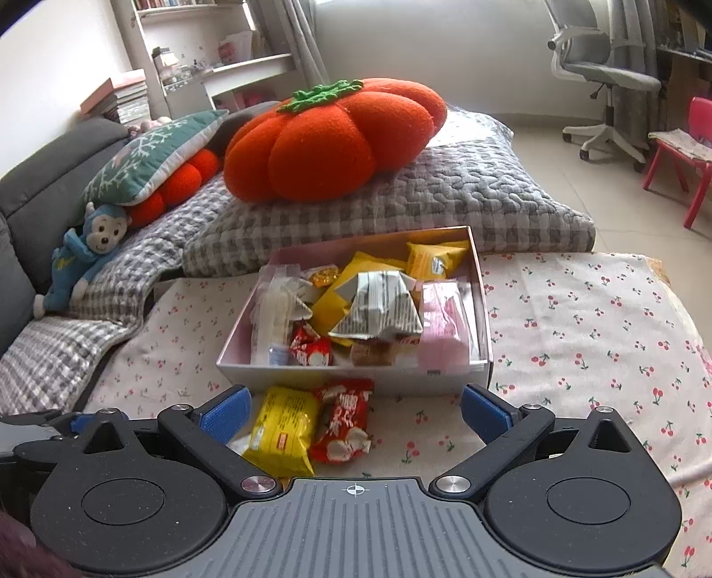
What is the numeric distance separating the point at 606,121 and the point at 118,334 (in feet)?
6.944

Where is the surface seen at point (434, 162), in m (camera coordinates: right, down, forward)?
(0.118, -0.218, 0.458)

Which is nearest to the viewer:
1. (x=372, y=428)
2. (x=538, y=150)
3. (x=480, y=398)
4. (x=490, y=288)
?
(x=480, y=398)

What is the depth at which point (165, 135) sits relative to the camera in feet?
2.002

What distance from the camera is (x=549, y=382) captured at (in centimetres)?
25.2

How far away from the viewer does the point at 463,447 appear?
23.4 centimetres

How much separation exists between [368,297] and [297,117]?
1.019 feet

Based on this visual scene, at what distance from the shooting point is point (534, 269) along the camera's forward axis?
13.97 inches

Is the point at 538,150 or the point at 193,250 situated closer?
the point at 193,250

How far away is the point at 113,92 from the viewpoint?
775mm

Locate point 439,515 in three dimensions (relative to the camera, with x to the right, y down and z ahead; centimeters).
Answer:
(1.4, 3.6, 4.8)

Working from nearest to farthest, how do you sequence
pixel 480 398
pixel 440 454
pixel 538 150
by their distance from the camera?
pixel 480 398, pixel 440 454, pixel 538 150

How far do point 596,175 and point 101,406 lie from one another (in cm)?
180.5

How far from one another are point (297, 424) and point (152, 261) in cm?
45.1

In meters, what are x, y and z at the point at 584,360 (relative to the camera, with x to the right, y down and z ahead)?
(0.212, 0.050, 0.255)

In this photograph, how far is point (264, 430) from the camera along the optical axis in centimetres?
25.6

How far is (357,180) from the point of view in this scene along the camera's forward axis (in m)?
0.397

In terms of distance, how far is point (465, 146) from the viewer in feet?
1.663

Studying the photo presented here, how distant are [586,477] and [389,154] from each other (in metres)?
0.416

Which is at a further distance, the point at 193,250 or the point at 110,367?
the point at 193,250

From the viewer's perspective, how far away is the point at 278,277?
1.118 feet

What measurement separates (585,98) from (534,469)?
2.437 meters

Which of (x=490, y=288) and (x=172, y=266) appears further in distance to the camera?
(x=172, y=266)
